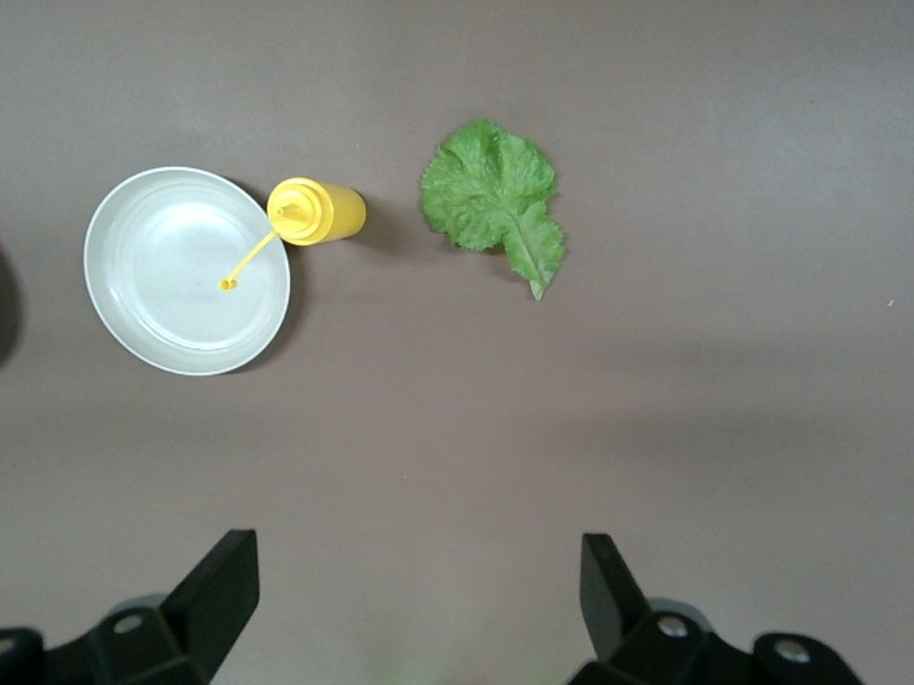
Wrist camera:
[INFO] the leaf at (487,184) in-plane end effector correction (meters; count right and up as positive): [+0.039, +0.166]
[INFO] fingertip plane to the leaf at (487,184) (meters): 0.367
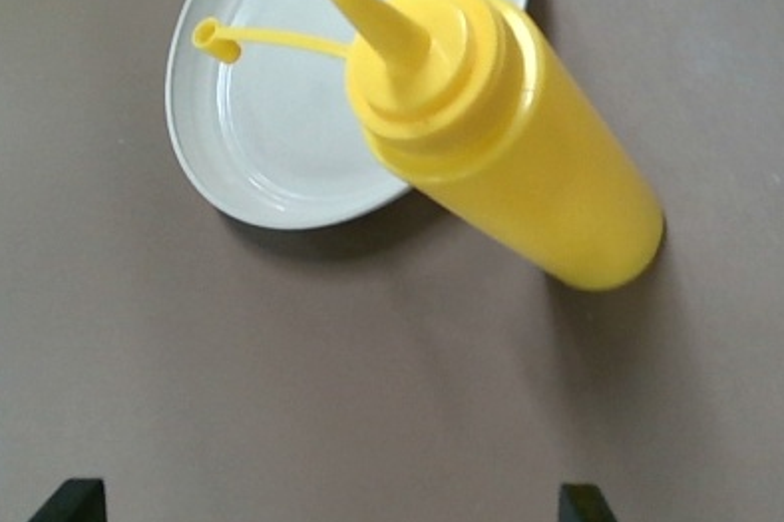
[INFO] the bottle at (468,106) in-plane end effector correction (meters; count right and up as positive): [+0.027, +0.083]
